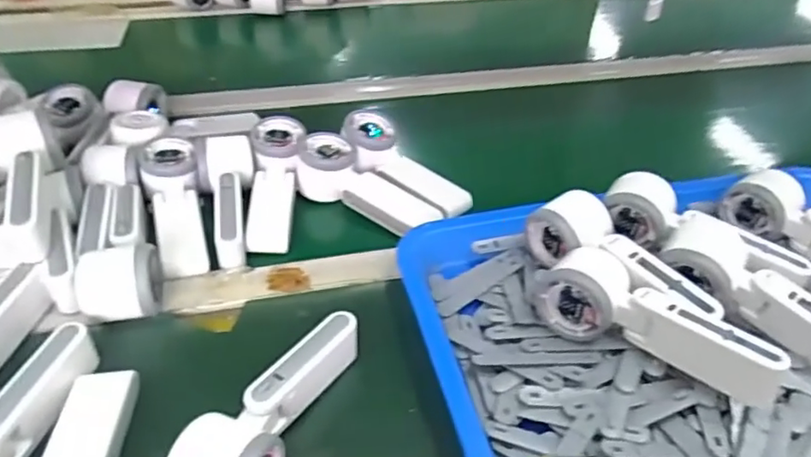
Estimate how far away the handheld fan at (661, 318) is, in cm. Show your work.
Endpoints: (543, 272), (779, 391)
True size ≈ 19.0 cm
Size in the image = √((779 - 543)² + (391 - 272)²) = 264 px
Focal length ≈ 600 px
Distance from the camera = focal length × true size / size in the image = 600 × 19.0 / 264 = 43.2 cm
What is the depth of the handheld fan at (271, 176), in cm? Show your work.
Endpoints: (279, 115), (271, 253)
True size ≈ 13.7 cm
Size in the image = √((279 - 271)² + (253 - 115)²) = 138 px
Distance from the camera = focal length × true size / size in the image = 600 × 13.7 / 138 = 59.6 cm
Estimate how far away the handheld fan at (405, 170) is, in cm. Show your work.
Endpoints: (345, 117), (454, 216)
True size ≈ 15.4 cm
Size in the image = √((454 - 345)² + (216 - 117)²) = 147 px
Distance from the camera = focal length × true size / size in the image = 600 × 15.4 / 147 = 62.9 cm
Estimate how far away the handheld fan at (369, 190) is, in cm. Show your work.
Endpoints: (300, 140), (415, 227)
True size ≈ 14.7 cm
Size in the image = √((415 - 300)² + (227 - 140)²) = 144 px
Distance from the camera = focal length × true size / size in the image = 600 × 14.7 / 144 = 61.2 cm
